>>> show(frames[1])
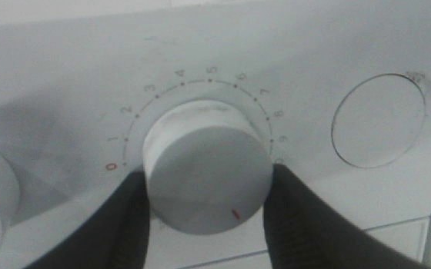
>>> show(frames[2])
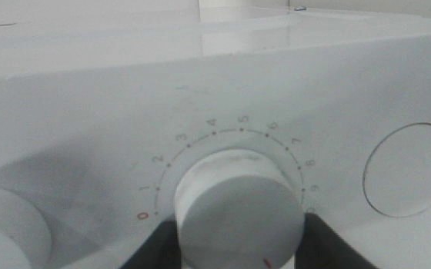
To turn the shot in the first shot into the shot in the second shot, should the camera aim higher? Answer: yes
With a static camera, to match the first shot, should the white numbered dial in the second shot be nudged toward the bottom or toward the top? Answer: toward the top
